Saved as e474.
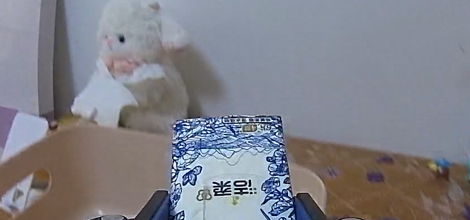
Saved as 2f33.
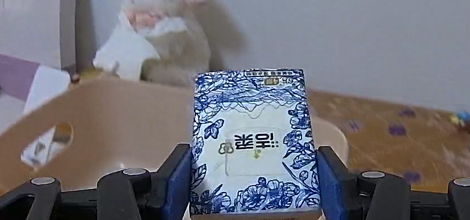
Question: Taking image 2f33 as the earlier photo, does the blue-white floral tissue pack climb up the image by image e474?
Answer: No.

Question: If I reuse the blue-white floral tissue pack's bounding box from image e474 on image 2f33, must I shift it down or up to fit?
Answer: Up.

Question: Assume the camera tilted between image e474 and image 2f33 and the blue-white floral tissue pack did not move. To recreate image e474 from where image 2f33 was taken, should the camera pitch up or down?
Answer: Up.

